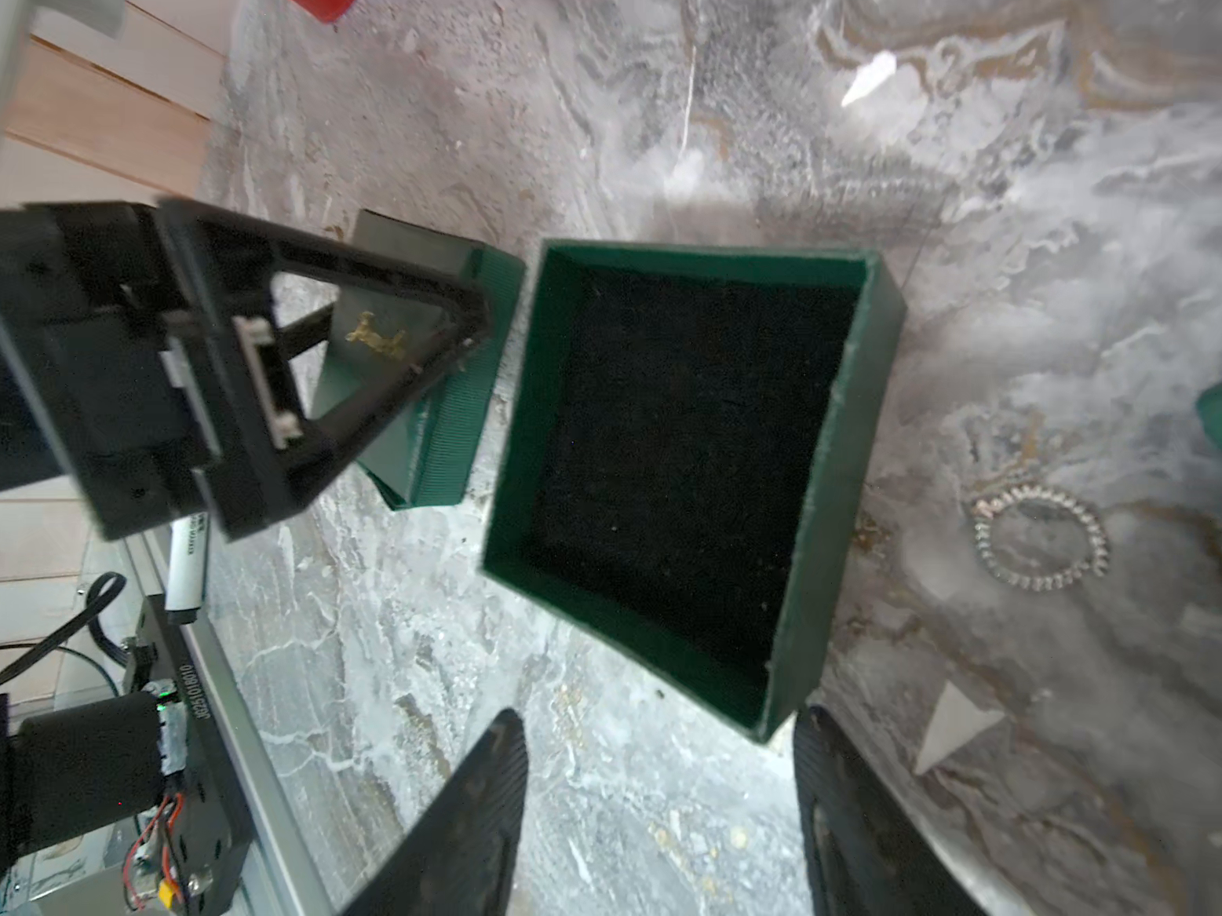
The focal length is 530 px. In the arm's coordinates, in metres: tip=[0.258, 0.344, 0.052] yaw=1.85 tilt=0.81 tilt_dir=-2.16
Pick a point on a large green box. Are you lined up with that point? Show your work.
Large green box: at (704, 381)
Where the gripper would land if lowered straight down: (757, 682)
Gap right in the picture ≈ -0.008 m
Gap up in the picture ≈ 0.068 m
Picture right, in the arm's axes = (cos(yaw), sin(yaw)) = (cos(1.85), sin(1.85)) = (-0.276, 0.961)
Picture up, in the arm's axes = (-sin(yaw), cos(yaw)) = (-0.961, -0.276)
Move = gap right * picture right + gap up * picture up = -0.008 * (-0.276, 0.961) + 0.068 * (-0.961, -0.276) = (-0.063, -0.026) m
Goal = tip + move = (0.258, 0.344) + (-0.063, -0.026) = (0.195, 0.318) m
Length of the move = sqrt((-0.063)^2 + (-0.026)^2) = 0.068 m
Lined up (within 0.02 m)? 0.068 >= 0.02, so no
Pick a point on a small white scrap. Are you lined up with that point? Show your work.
Small white scrap: at (877, 70)
Where the gripper would land if lowered straight down: (757, 682)
Gap right in the picture ≈ 0.034 m
Gap up in the picture ≈ 0.132 m
Picture right, in the arm's axes = (cos(yaw), sin(yaw)) = (cos(1.85), sin(1.85)) = (-0.276, 0.961)
Picture up, in the arm's axes = (-sin(yaw), cos(yaw)) = (-0.961, -0.276)
Move = gap right * picture right + gap up * picture up = 0.034 * (-0.276, 0.961) + 0.132 * (-0.961, -0.276) = (-0.136, -0.004) m
Goal = tip + move = (0.258, 0.344) + (-0.136, -0.004) = (0.122, 0.340) m
Length of the move = sqrt((-0.136)^2 + (-0.004)^2) = 0.136 m
Lined up (within 0.02 m)? 0.136 >= 0.02, so no
